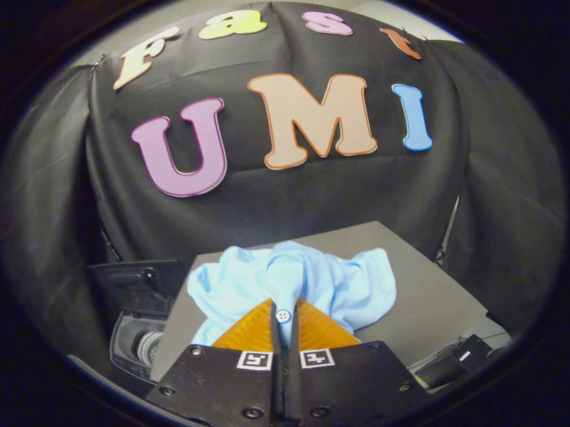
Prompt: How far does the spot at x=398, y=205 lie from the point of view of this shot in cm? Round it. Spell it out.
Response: Fifty-nine centimetres.

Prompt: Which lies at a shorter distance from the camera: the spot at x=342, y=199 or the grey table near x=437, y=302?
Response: The grey table near x=437, y=302.

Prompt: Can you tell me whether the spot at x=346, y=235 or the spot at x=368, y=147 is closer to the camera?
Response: The spot at x=346, y=235.

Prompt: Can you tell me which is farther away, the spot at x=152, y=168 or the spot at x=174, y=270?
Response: The spot at x=152, y=168.

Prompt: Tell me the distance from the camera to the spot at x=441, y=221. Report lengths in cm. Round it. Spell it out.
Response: Sixty-five centimetres.

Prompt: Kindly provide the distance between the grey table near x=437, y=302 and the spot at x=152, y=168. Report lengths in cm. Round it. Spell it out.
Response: Seventy-two centimetres.

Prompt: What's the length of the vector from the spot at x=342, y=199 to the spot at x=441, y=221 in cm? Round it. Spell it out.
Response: Fifty-three centimetres.

